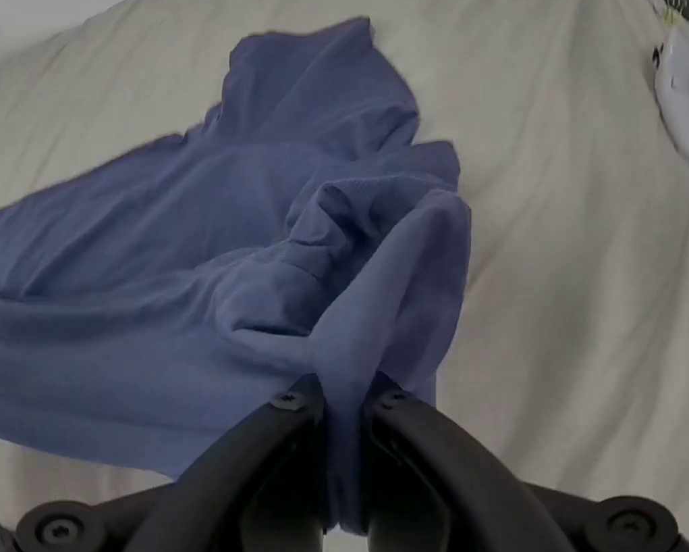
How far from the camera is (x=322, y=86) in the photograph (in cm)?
31.1

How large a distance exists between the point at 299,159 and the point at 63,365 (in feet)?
0.788

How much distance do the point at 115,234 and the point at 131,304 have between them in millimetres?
78

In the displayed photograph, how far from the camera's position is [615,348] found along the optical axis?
0.184 metres

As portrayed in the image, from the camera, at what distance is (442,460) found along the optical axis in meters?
0.070

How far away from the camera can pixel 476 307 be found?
21.9 cm

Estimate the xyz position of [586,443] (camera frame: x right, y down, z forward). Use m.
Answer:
(0.126, 0.095, 0.168)

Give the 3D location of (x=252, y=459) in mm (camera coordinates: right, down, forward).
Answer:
(-18, 37, 71)

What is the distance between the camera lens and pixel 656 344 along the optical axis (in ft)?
0.577

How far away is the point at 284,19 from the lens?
412 millimetres

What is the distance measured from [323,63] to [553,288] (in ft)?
0.894

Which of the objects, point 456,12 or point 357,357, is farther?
point 456,12

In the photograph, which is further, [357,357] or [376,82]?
[376,82]

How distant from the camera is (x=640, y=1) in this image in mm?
265

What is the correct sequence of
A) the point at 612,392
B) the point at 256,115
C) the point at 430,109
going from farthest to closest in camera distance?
1. the point at 256,115
2. the point at 430,109
3. the point at 612,392

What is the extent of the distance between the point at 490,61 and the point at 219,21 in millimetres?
403

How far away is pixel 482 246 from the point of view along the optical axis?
0.766 feet

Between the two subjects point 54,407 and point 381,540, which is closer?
point 381,540

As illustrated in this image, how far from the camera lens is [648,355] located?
0.175 meters

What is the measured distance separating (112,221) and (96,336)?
103mm

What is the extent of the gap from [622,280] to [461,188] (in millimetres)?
126

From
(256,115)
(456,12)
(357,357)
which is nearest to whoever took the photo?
(357,357)

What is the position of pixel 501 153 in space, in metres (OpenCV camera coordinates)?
(0.116, -0.087, 0.256)
